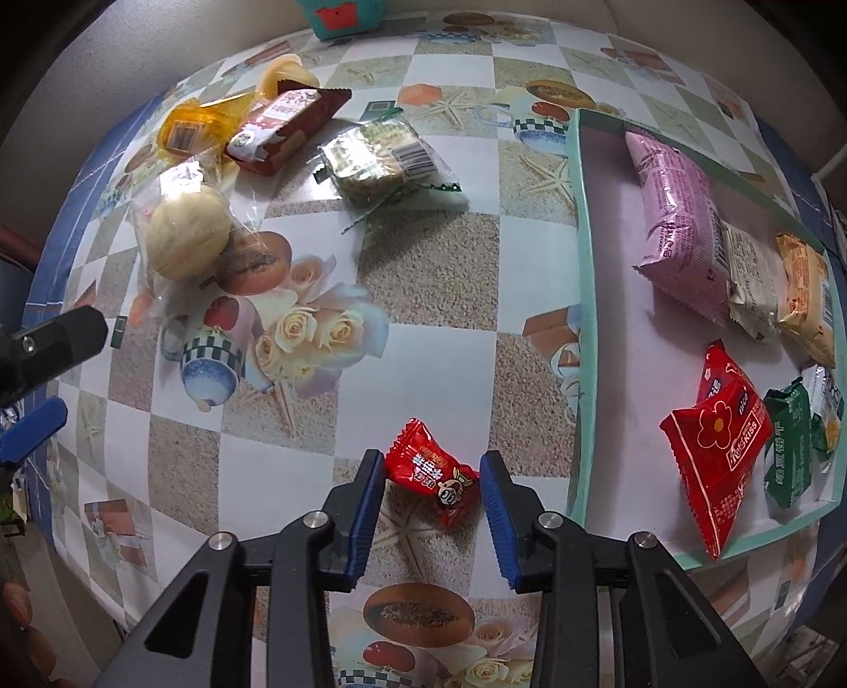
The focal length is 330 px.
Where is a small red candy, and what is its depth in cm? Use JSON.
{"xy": [419, 464], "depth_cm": 12.2}
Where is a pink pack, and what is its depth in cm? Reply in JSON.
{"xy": [683, 259], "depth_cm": 10.3}
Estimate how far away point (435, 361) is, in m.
0.14
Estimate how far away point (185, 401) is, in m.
0.14
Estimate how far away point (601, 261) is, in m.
0.14
